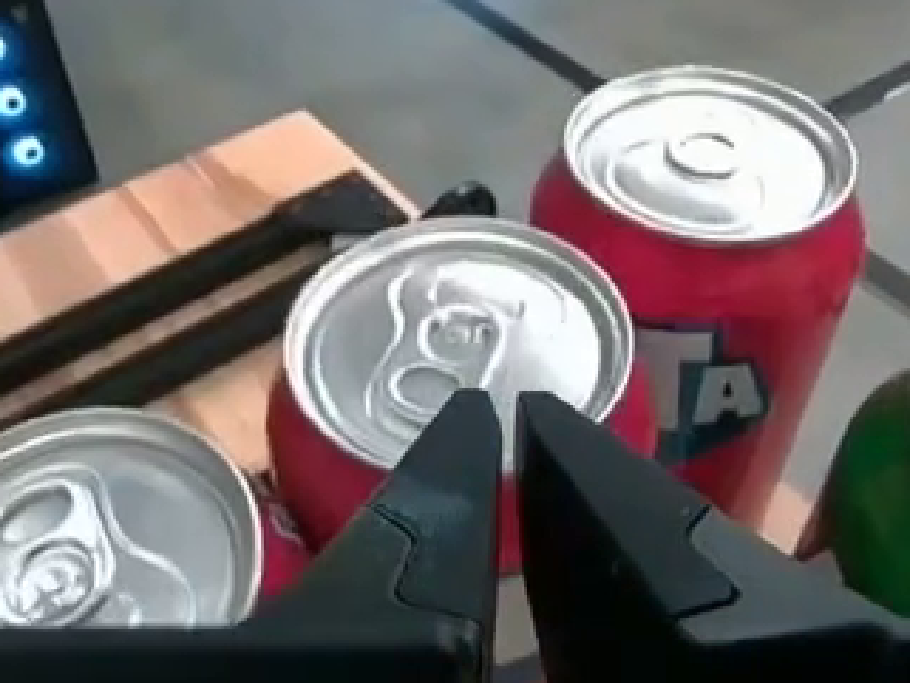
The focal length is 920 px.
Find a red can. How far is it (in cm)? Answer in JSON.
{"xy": [695, 188], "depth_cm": 16.6}
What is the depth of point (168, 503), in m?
0.125
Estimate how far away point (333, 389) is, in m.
0.136
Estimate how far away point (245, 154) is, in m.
0.634
